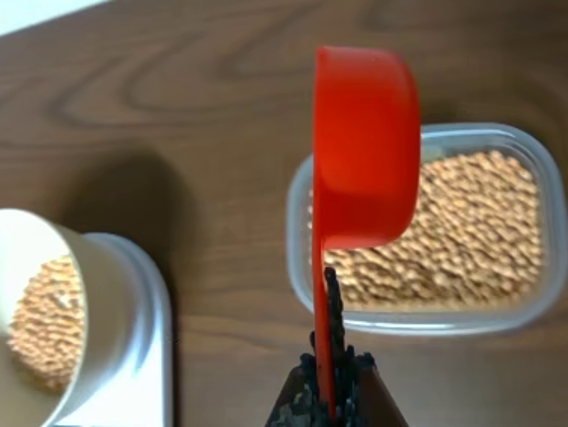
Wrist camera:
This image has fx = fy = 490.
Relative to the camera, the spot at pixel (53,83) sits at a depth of 51.9 centimetres.
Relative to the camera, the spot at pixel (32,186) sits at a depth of 50.9 centimetres.
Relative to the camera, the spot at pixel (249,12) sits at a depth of 43.8 centimetres.
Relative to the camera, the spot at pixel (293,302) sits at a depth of 37.8 centimetres.
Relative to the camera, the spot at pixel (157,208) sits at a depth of 44.3 centimetres.
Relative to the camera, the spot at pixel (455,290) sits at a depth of 28.8 centimetres.
